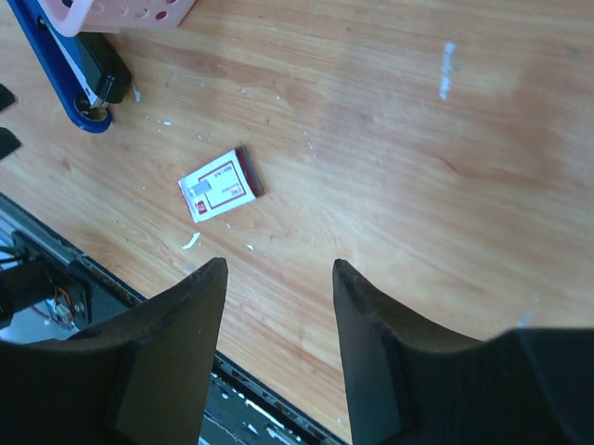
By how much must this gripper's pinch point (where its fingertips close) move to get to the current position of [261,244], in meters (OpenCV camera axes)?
(-0.020, 0.000, 0.139)

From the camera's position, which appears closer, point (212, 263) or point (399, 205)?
point (212, 263)

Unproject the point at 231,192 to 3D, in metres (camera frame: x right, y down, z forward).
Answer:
(-0.047, -0.021, 0.270)

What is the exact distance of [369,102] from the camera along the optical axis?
0.676ft

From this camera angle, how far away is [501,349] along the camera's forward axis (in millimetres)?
36

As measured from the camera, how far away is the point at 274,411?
36.0 centimetres

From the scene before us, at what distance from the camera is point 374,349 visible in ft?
0.246

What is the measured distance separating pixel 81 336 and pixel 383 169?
180 mm

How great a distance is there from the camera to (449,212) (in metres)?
0.201

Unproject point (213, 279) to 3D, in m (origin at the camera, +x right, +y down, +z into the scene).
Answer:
(-0.028, 0.020, 0.124)

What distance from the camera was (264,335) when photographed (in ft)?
1.052

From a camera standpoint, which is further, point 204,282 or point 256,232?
point 256,232

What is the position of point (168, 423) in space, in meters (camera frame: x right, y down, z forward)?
(-0.029, 0.046, 0.081)

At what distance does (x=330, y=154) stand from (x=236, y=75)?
0.089 m

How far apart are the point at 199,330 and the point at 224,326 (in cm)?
25.7

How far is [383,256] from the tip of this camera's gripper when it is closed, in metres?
0.105

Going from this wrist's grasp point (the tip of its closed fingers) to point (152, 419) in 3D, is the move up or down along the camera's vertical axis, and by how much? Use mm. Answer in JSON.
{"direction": "down", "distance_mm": 21}

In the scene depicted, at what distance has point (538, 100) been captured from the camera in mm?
164

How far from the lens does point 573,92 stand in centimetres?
15.7

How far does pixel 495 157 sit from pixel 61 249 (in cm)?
54.9

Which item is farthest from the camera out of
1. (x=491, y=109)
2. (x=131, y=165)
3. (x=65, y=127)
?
(x=65, y=127)

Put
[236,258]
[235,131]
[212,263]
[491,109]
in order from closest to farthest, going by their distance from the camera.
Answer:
[212,263]
[491,109]
[235,131]
[236,258]

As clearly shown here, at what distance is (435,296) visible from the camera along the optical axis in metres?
0.221

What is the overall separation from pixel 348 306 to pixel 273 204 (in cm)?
16.9

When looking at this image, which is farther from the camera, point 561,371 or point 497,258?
point 497,258

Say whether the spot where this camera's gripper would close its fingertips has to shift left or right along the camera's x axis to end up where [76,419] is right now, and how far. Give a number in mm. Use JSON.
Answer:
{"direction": "left", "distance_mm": 25}

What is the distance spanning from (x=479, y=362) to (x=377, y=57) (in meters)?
0.190
